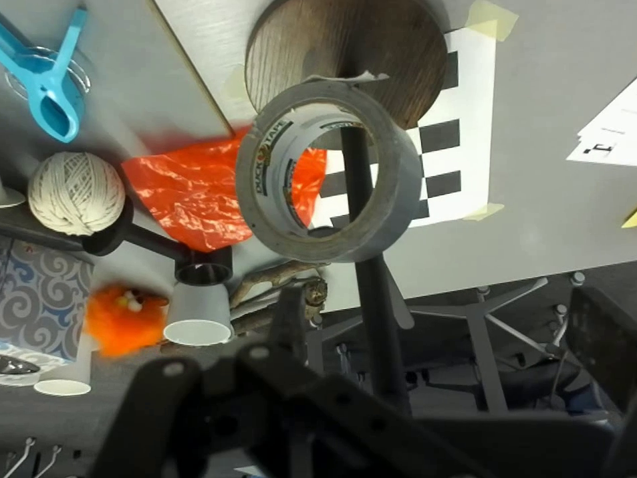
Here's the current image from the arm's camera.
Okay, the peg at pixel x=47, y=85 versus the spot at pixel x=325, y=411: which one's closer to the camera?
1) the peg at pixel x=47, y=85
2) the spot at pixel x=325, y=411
2) the spot at pixel x=325, y=411
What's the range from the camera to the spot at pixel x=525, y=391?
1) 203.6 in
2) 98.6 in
2) 98.6 in
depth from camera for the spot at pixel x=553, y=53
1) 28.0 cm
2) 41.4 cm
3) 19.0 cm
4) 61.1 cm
2) 41.4 cm
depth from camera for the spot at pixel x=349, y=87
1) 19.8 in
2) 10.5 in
2) 10.5 in
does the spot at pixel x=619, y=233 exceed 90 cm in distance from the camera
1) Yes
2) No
2) No
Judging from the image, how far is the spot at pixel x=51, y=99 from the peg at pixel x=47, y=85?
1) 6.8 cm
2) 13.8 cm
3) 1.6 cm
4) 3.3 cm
4) 3.3 cm
